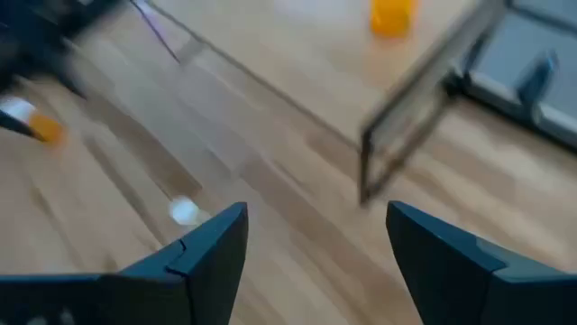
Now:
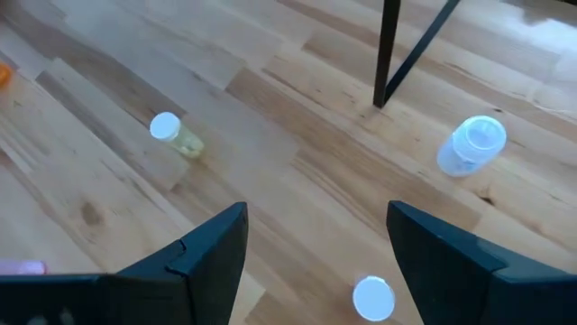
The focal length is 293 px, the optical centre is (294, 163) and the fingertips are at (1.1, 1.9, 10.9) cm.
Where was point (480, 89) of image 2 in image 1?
[449, 201]
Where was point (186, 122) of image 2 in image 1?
[201, 197]
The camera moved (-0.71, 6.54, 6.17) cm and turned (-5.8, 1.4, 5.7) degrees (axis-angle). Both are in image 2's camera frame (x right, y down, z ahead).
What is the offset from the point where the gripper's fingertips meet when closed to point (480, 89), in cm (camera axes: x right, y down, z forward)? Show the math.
In image 1: (449, 201)
Lens distortion: small
Without the rotation = (449, 201) rotated by (5.8, -1.4, -5.7) degrees = (441, 156)
Parallax in y = 156 - 89 = 67 px
Pixels from centre = 156 - 163 = -7 px
Depth = (focal length × move down - pixels from centre × move ahead) / parallax = (293 × 6.54 - (-7) × 6.17) / 67 = (1916.22 - (-43.19)) / 67 = 1959.41 / 67 = 29.2 cm
Right of the camera ≈ 18.7 cm
Down from the camera ≈ -7.4 cm
Offset = (right, down, depth) - fingertips = (18.7, -7.4, 29.2) - (1.1, 1.9, 10.9) = (17.6, -9.3, 18.3) cm
Would the fingertips close on that exact spot? no
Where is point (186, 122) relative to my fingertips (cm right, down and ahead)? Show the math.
In image 1: (201, 197)
Lens distortion: small
Without the rotation = (201, 197) rotated by (5.8, -1.4, -5.7) degrees = (196, 177)
Parallax in y = 177 - 122 = 55 px
Pixels from centre = 177 - 163 = 14 px
Depth = (focal length × move down - pixels from centre × move ahead) / parallax = (293 × 6.54 - 14 × 6.17) / 55 = (1916.22 - 86.38) / 55 = 1829.84 / 55 = 33.3 cm
Right of the camera = (x - centre x) × depth / focal length = (186 - 294) × 33.3 / 293 = -12.3 cm
Down from the camera = (y - centre y) × depth / focal length = (122 - 163) × 33.3 / 293 = -4.7 cm
Offset = (right, down, depth) - fingertips = (-12.3, -4.7, 33.3) - (1.1, 1.9, 10.9) = (-13.4, -6.6, 22.4) cm
Would the fingertips close on that exact spot? no
